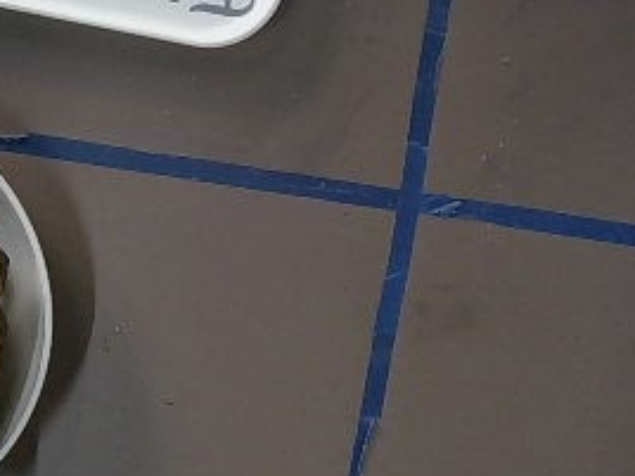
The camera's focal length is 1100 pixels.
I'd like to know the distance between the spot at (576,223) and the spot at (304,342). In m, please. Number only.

0.134

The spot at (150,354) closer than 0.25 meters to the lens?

No

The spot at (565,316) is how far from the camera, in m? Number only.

0.506

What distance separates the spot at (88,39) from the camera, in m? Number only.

0.480

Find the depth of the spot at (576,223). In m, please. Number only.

0.501

